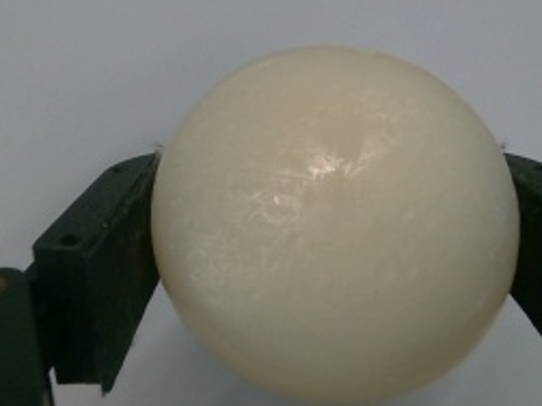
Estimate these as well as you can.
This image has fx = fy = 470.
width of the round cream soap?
I'd say 0.059 m.

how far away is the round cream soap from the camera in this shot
The depth is 0.070 m.

